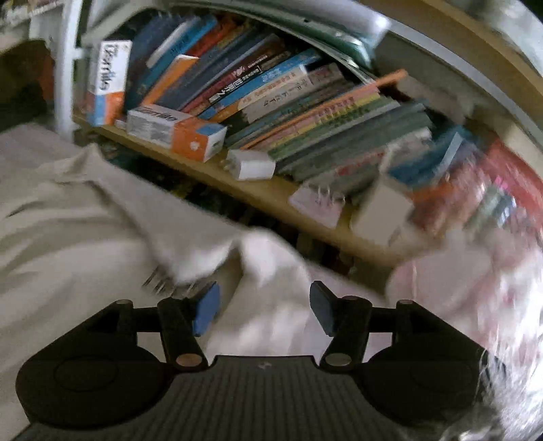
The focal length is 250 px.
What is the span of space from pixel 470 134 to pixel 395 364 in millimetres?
328

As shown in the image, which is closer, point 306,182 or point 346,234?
point 346,234

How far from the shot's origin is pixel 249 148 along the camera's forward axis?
0.334 m

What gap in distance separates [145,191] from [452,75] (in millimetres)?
480

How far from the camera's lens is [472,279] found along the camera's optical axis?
0.188 metres

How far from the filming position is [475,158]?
22.3 centimetres

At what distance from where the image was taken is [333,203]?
31.9 cm

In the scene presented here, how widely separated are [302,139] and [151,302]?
0.256 m

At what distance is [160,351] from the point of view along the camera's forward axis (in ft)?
0.513

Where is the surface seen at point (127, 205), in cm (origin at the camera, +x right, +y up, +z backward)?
(-15.9, 2.4, -26.6)

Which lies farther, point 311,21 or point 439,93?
point 439,93

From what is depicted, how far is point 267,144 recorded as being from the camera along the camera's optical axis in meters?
0.328

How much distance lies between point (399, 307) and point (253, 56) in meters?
0.308

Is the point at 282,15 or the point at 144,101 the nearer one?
the point at 282,15

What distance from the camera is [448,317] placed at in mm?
200

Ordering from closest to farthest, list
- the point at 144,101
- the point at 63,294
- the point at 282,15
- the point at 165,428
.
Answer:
the point at 165,428 → the point at 63,294 → the point at 282,15 → the point at 144,101

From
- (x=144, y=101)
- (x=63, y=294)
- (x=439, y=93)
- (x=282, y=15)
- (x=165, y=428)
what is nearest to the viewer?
(x=165, y=428)

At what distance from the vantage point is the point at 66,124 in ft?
1.108

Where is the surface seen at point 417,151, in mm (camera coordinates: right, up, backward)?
(191, 92, -261)

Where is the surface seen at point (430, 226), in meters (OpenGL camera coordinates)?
(0.212, 0.000, -0.269)

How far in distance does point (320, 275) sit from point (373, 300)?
7.4cm

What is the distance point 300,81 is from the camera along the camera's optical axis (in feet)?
0.908

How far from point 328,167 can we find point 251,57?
0.173 meters
